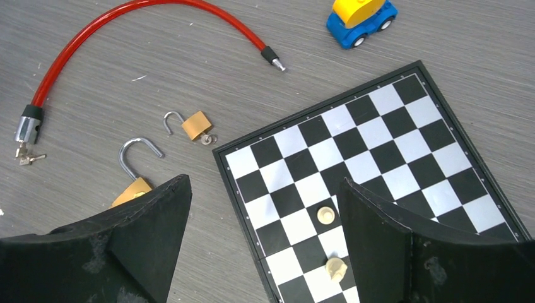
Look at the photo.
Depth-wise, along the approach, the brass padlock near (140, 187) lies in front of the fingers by 124 millimeters.
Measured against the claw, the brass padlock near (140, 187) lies left.
